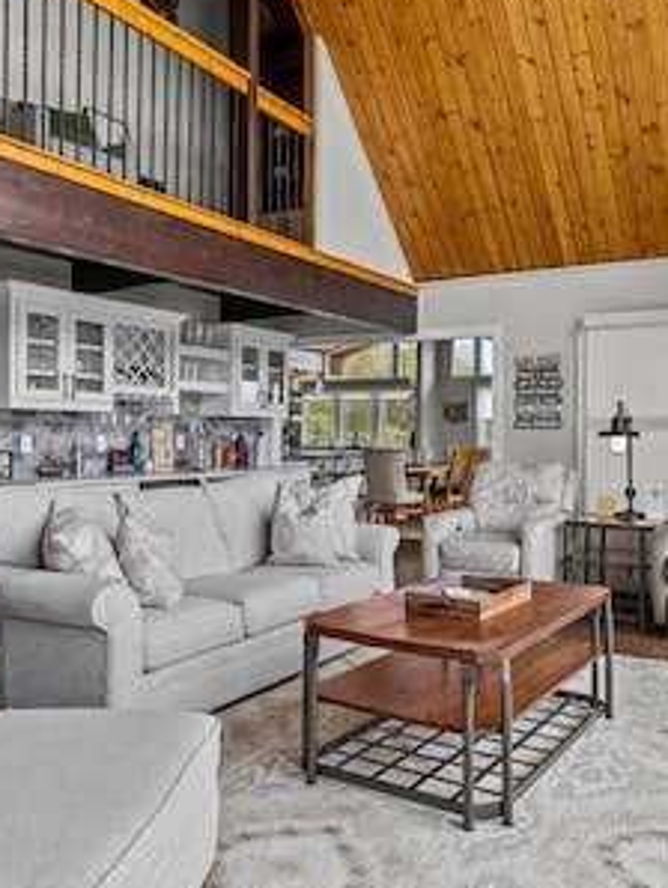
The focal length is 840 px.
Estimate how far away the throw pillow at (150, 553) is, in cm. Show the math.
Opposite edges: (129, 510), (160, 609)
Physical span ≈ 41.5 cm
Apparent span = √((160 − 129)² + (609 − 510)²) = 104 px
Distance from the camera = focal length × physical span / apparent span = 840 × 41.5 / 104 = 335.2 cm
